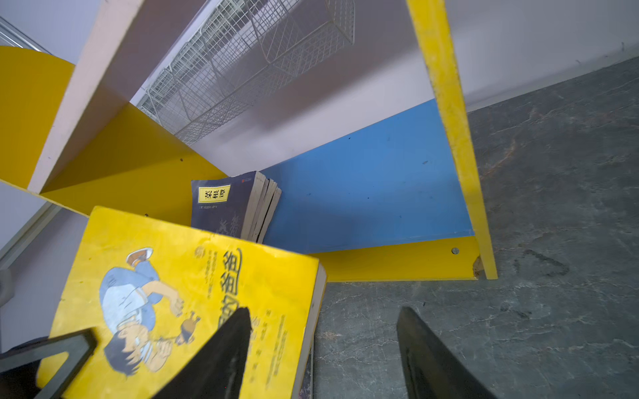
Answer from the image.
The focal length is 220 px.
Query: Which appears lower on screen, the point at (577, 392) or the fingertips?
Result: The point at (577, 392).
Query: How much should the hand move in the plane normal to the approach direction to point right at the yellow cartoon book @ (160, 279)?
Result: Left by 5.0in, down by 2.0in.
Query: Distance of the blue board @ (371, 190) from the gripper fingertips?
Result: 8.7in.
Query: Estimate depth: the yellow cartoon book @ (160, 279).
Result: 7.1in.
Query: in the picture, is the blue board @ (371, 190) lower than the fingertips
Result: No.
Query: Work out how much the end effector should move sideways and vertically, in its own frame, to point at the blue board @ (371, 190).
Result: Right by 2.7in, down by 1.8in.
